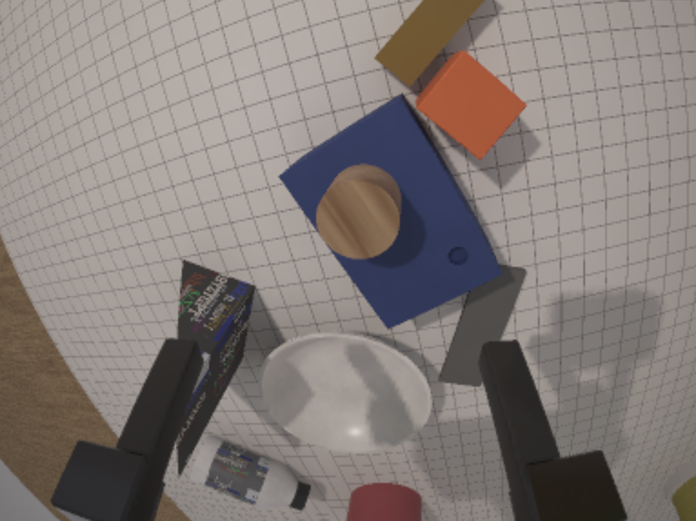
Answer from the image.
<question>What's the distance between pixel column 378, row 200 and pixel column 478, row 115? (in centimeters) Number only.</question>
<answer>6</answer>
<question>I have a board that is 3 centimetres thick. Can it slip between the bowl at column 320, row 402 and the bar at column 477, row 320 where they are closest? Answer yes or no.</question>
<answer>No.</answer>
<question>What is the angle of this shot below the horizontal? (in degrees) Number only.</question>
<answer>62</answer>
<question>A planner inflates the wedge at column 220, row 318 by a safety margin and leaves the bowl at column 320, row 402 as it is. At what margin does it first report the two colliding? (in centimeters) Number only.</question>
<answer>2</answer>
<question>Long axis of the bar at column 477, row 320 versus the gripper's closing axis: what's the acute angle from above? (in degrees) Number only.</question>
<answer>80</answer>
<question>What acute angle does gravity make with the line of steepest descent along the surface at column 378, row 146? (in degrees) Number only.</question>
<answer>90</answer>
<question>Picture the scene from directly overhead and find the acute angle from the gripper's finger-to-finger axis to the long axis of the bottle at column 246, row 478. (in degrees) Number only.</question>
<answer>22</answer>
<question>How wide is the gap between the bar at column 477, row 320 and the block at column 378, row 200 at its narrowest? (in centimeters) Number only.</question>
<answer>1</answer>
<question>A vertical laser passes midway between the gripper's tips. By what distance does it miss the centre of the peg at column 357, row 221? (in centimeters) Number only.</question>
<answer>3</answer>
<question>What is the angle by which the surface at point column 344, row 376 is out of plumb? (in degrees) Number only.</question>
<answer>90</answer>
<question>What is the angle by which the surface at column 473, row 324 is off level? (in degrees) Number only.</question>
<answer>0</answer>
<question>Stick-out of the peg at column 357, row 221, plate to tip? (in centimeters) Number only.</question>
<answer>3</answer>
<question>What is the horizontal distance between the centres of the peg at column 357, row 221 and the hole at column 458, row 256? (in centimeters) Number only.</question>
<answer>6</answer>
